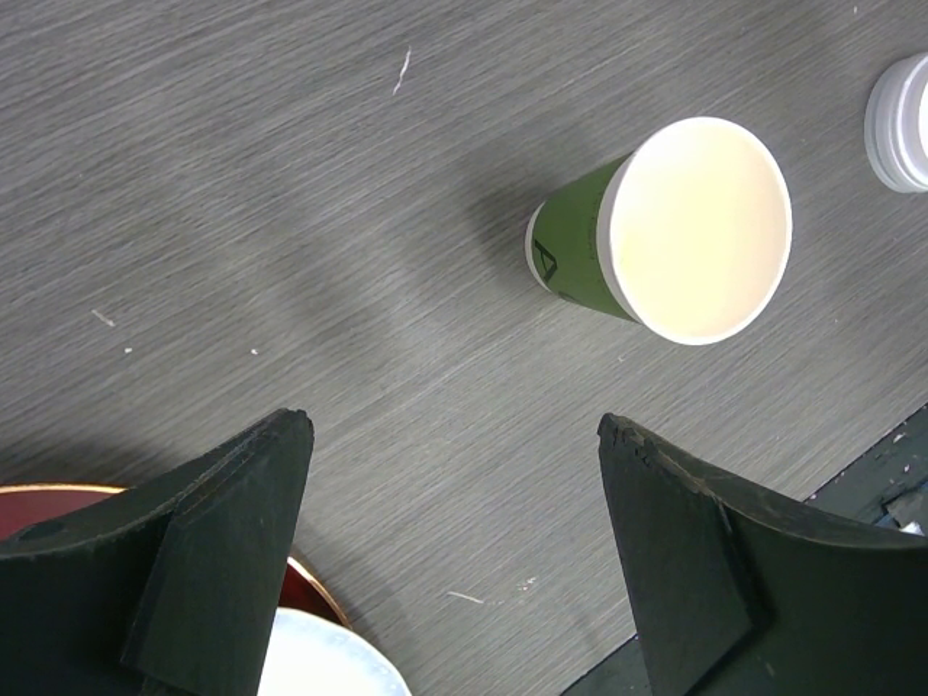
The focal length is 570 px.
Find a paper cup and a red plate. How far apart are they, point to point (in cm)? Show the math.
Paper cup: at (669, 239), depth: about 23.8 cm
Red plate: at (34, 503), depth: about 24.4 cm
Difference in the image plane: about 29.4 cm
Depth difference = 24.4 - 23.8 = 0.6 cm
Total distance = sqrt(difference in the image plane^2 + depth difference^2) = sqrt(29.4^2 + 0.6^2) = 29.4 cm
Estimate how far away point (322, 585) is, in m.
0.307
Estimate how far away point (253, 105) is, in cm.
26.7
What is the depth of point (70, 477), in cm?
26.3
